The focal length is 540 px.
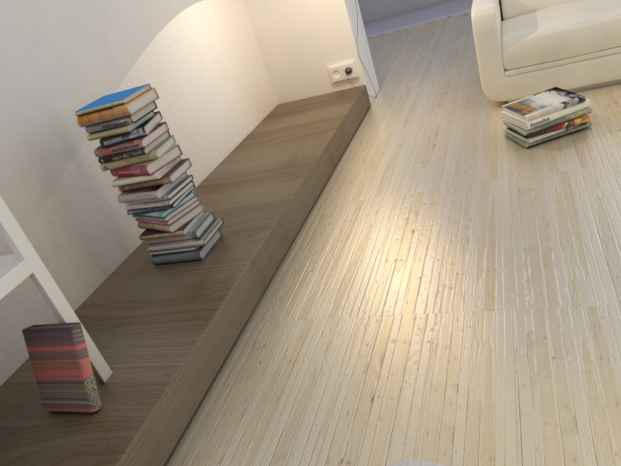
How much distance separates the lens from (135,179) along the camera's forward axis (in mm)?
2086

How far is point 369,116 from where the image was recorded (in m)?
3.73

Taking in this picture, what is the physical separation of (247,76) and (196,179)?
1070 millimetres

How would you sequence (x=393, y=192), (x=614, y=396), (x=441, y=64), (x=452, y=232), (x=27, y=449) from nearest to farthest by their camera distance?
(x=614, y=396) < (x=27, y=449) < (x=452, y=232) < (x=393, y=192) < (x=441, y=64)

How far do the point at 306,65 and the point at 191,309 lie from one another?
253 cm

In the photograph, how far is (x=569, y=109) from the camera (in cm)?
250

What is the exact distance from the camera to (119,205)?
2.45 m

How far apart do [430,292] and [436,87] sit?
7.88 feet

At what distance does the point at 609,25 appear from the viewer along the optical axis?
9.02ft

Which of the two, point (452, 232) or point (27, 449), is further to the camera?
point (452, 232)

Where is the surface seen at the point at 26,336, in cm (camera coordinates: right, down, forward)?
(-83, 30, 158)

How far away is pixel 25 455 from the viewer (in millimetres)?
1490

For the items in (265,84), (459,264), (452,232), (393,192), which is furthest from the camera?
(265,84)

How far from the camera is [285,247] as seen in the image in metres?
2.37

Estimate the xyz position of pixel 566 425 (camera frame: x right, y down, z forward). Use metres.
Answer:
(0.60, 0.45, 1.26)

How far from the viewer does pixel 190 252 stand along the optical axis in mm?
2206

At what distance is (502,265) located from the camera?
1850 millimetres

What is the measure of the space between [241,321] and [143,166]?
0.69 metres

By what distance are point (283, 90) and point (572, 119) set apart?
85.4 inches

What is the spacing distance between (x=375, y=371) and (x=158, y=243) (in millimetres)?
1141

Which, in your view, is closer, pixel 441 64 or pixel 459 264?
pixel 459 264

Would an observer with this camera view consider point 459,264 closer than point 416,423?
No

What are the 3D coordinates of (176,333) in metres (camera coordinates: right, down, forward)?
(-0.45, 0.33, 1.79)
